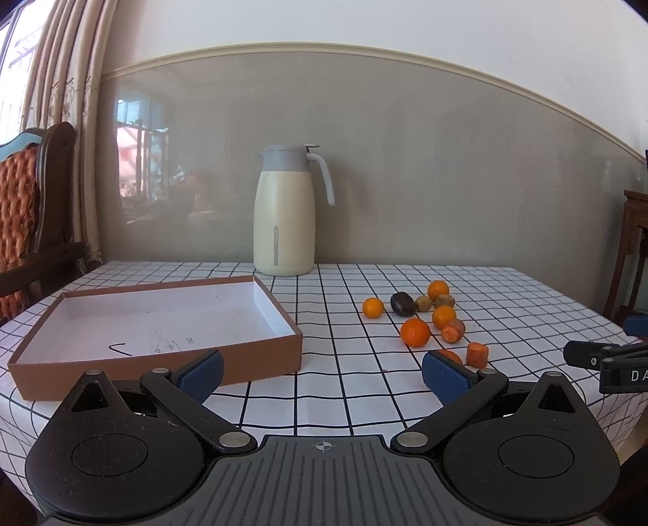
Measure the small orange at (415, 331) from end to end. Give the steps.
True size ≈ 3.6 cm
Edges: (407, 345), (423, 321)
Size in the image = √((423 − 407)² + (345 − 321)²) = 29 px
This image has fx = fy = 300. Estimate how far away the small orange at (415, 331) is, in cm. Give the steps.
Distance from the camera = focal length × true size ÷ size in the image = 300 × 3.6 ÷ 29 = 37.2 cm
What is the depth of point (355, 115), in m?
0.67
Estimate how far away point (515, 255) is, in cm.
79.8
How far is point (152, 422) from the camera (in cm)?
6.0
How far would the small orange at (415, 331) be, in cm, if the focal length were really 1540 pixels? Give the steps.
Distance from the camera = focal length × true size ÷ size in the image = 1540 × 3.6 ÷ 29 = 191.2 cm
